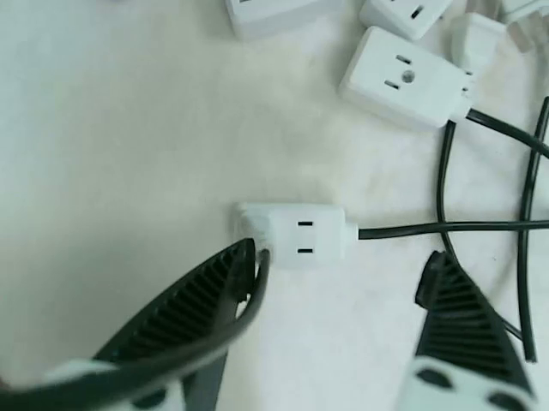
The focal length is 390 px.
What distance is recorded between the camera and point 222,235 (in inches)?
7.27

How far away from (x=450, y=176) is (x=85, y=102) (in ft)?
0.578

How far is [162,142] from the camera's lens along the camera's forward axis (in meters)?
0.181

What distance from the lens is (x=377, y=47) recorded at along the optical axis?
16.5 centimetres

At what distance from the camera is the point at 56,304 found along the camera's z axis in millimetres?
181

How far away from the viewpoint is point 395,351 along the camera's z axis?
192 millimetres

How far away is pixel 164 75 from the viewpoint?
0.590 feet

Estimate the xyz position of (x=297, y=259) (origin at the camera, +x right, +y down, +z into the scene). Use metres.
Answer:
(0.006, 0.024, 0.175)

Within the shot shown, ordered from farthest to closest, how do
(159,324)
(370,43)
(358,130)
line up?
(358,130) > (370,43) > (159,324)

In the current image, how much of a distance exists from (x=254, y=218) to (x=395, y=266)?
74 millimetres

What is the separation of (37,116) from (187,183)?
0.074 m

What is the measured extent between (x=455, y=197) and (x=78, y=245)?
0.596 ft

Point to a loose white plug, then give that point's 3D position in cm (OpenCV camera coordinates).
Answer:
(476,38), at (8.7, -7.5, 17.5)

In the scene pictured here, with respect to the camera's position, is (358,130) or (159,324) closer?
(159,324)

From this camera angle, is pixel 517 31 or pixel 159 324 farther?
pixel 517 31

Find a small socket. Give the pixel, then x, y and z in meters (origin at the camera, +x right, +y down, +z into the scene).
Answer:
(304, 235), at (0.010, 0.014, 0.173)

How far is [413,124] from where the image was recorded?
0.569ft

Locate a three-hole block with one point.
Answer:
[412, 81]

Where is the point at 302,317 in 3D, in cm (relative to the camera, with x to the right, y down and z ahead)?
(0.9, 5.5, 18.9)

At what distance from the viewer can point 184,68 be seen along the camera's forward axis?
18.0 cm
